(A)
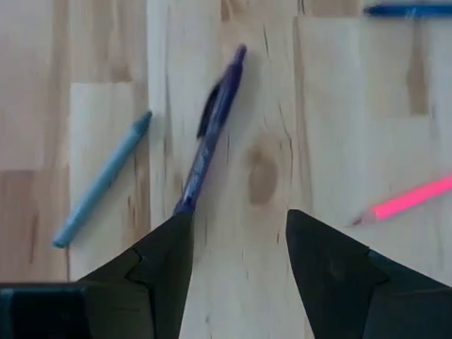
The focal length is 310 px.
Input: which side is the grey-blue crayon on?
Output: left
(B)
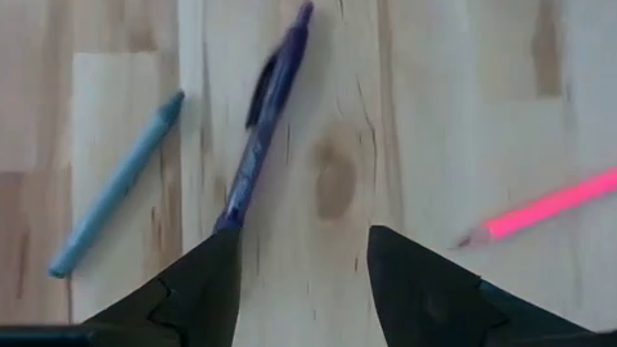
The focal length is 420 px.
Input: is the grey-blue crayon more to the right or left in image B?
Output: left
